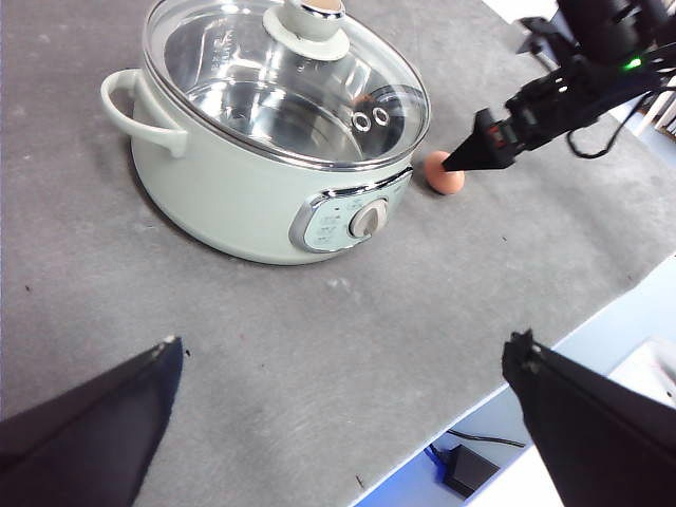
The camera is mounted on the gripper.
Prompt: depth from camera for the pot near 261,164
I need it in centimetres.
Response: 32.8 cm

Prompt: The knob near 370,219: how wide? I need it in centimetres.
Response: 3.5 cm

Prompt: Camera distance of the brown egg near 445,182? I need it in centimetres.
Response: 57.6 cm

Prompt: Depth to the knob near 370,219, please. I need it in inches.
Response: 15.5 in

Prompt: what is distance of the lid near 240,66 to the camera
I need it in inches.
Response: 18.1 in

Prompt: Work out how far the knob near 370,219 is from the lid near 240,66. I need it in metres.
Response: 0.203 m

